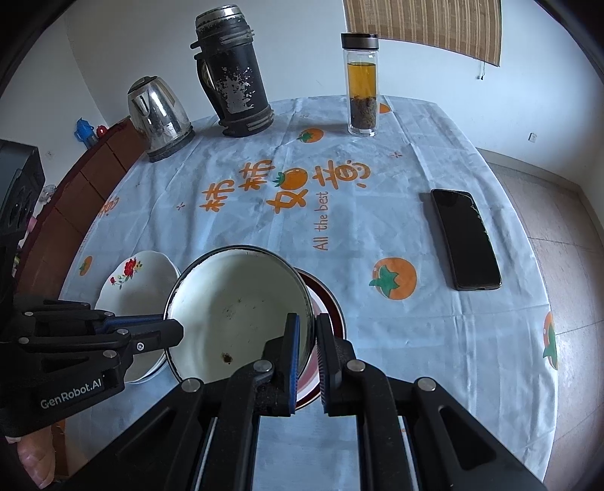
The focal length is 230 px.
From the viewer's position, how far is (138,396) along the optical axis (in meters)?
0.204

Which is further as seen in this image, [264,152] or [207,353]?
[264,152]

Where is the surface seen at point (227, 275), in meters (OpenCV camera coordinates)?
(-0.058, 0.012, 0.166)

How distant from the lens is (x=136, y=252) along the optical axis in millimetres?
340

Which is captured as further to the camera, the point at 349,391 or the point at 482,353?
the point at 482,353

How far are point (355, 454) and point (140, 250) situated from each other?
438mm

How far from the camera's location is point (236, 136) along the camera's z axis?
19.14 inches

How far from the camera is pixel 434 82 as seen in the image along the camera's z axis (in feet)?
3.741

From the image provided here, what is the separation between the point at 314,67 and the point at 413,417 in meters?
1.869

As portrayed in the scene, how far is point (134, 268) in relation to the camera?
270 millimetres

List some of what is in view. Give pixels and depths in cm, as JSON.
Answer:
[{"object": "red-rimmed bowl", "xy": [334, 306], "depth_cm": 18.1}, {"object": "white cloth", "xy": [378, 196], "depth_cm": 31.9}, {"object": "black phone", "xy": [466, 238], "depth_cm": 25.4}, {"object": "white enamel bowl", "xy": [234, 302], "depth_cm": 17.4}, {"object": "steel kettle", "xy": [159, 117], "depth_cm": 44.3}, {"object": "worn black thermos jug", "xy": [234, 76], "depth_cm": 35.4}]

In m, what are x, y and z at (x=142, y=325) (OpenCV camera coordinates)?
(-0.100, 0.040, 0.114)

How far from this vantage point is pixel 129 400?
200mm

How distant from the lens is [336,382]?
7.5cm

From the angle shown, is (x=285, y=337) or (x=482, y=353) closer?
(x=285, y=337)

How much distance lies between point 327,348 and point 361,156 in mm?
371

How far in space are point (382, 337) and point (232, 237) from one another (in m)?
0.233

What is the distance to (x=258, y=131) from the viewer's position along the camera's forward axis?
18.89 inches
